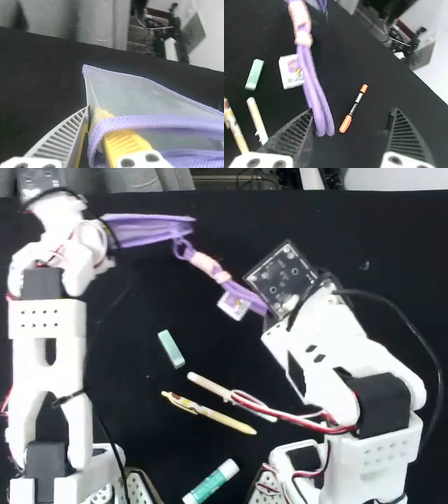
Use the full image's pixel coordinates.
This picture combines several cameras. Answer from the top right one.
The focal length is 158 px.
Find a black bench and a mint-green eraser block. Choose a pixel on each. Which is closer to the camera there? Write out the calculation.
Black bench: at (371, 52), depth ≈ 44.1 cm
Mint-green eraser block: at (255, 73), depth ≈ 30.6 cm
Comparison: 30.6 < 44.1
Closer to the camera: mint-green eraser block
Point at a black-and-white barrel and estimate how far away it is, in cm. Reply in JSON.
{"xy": [354, 108], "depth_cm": 36.2}
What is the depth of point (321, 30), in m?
0.40
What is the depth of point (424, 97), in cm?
46.4
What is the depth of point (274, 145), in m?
0.09
